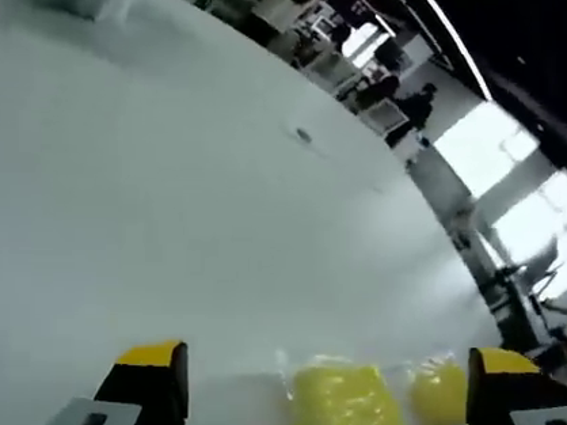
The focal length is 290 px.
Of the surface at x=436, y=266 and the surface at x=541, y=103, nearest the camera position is the surface at x=436, y=266.
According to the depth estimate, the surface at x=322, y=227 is 35.3 centimetres from the camera.
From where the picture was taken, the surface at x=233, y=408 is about 14.3 centimetres away.
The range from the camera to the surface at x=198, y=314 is 17.6 centimetres.
